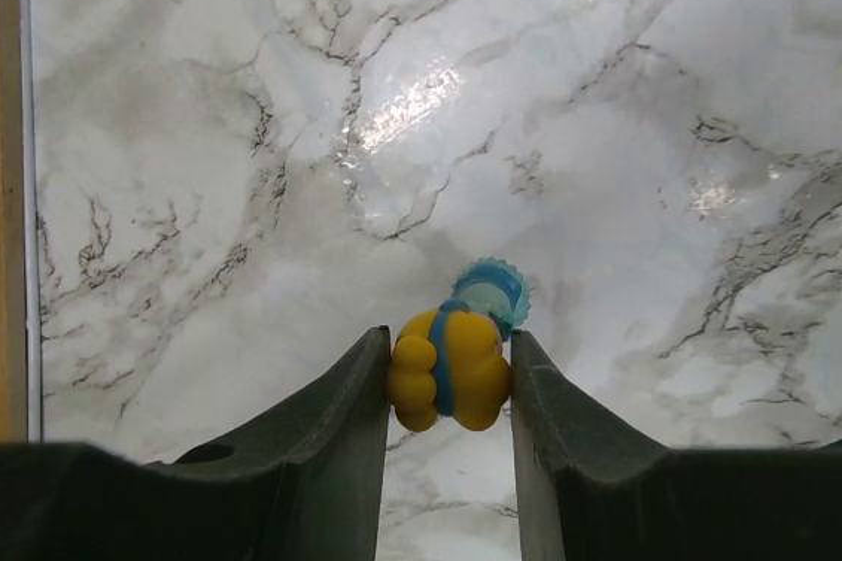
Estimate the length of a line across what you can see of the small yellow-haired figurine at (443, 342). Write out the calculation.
Real size ~ 2.4 cm
Edge pixels: (401, 332), (502, 356)
Size in the image = sqrt((502 - 401)**2 + (356 - 332)**2) = 104 px
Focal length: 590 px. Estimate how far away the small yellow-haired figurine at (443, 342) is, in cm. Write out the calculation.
Depth = focal length * real size / size in the image = 590 * 2.4 / 104 = 13.6 cm
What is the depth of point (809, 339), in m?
0.203
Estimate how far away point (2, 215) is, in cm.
21.0
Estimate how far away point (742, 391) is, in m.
0.211
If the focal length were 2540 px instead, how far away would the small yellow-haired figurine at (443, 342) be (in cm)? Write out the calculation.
Depth = focal length * real size / size in the image = 2540 * 2.4 / 104 = 58.6 cm
